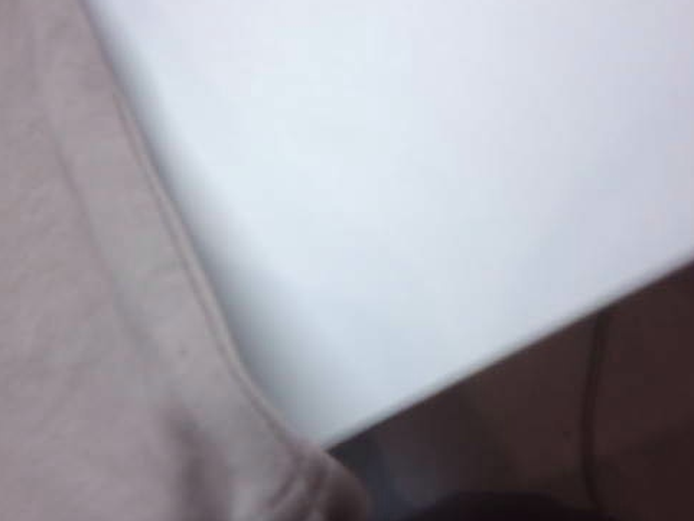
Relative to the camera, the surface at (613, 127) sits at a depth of 8.7 centimetres.
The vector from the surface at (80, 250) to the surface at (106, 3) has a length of 4.4 centimetres.
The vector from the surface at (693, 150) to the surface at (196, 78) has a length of 7.5 centimetres.
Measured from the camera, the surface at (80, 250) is 11.6 centimetres away.
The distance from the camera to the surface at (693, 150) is 8.3 centimetres.
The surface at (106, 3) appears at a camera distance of 11.7 centimetres.
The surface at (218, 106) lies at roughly 10.8 centimetres from the camera.
